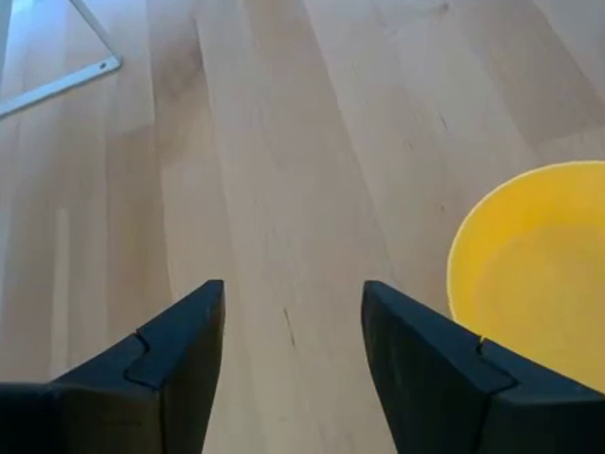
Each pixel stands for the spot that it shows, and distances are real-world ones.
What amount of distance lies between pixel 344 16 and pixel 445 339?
337mm

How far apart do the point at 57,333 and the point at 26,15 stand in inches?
15.91

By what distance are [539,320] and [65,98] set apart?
16.35 inches

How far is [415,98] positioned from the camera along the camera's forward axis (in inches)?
12.11

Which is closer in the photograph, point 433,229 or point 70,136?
point 433,229

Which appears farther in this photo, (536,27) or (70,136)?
(70,136)

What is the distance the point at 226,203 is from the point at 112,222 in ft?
0.302

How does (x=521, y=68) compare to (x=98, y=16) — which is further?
(x=98, y=16)

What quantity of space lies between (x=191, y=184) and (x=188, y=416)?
26.8cm

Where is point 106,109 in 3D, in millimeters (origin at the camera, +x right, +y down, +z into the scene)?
(-175, -105, 375)

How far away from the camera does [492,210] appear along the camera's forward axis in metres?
0.218

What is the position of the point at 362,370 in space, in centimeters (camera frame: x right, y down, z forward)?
(3.1, 7.6, 23.8)

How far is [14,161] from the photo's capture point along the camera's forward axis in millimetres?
376

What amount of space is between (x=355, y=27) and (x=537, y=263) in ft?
0.720

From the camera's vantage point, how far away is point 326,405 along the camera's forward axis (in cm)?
23.3

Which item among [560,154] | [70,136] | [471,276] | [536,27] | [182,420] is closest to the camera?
[182,420]

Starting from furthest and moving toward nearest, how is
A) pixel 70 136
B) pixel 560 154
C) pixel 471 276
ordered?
pixel 70 136, pixel 560 154, pixel 471 276

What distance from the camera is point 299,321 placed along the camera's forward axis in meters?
0.256

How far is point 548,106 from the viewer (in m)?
0.283

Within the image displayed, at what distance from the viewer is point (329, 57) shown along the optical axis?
0.340 metres

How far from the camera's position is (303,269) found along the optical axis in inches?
10.64

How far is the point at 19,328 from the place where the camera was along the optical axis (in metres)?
0.297

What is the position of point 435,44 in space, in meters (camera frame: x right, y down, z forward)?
(0.093, -0.130, 0.324)
